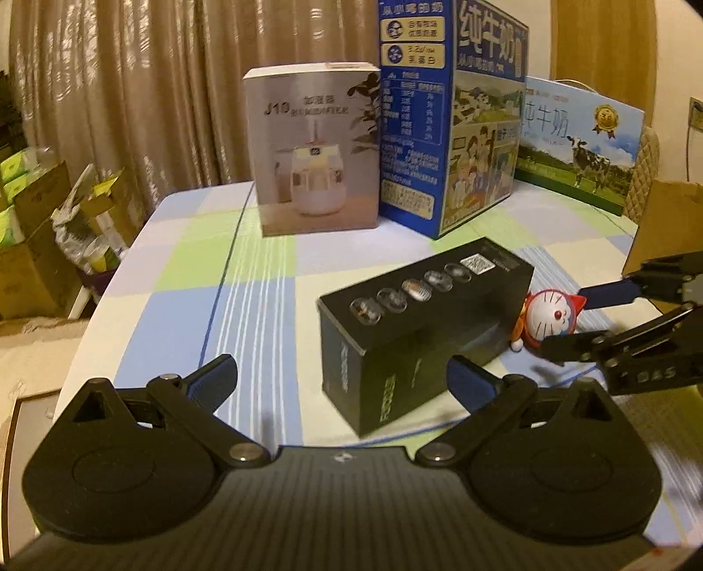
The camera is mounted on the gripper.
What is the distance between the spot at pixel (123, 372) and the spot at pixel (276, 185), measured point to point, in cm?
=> 23.4 cm
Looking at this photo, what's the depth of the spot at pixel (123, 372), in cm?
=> 20.8 cm
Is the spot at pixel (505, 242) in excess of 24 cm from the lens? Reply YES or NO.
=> YES
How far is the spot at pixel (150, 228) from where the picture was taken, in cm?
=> 39.7 cm
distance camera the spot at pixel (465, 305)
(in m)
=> 0.153 m
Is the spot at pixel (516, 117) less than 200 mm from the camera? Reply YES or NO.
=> NO
